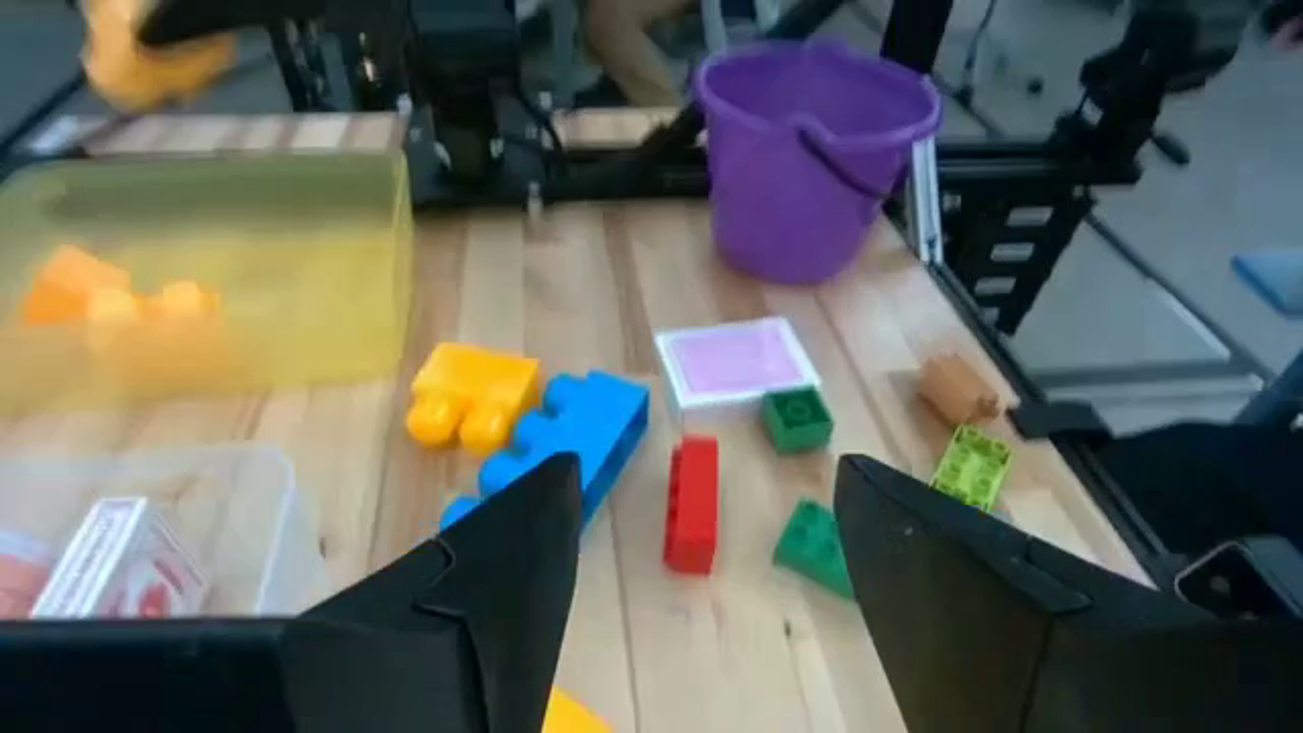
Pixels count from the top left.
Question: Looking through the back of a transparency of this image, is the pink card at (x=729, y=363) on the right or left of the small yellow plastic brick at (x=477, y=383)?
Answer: Left.

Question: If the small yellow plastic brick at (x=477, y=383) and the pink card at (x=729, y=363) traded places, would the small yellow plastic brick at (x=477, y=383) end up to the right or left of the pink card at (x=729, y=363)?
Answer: Right.

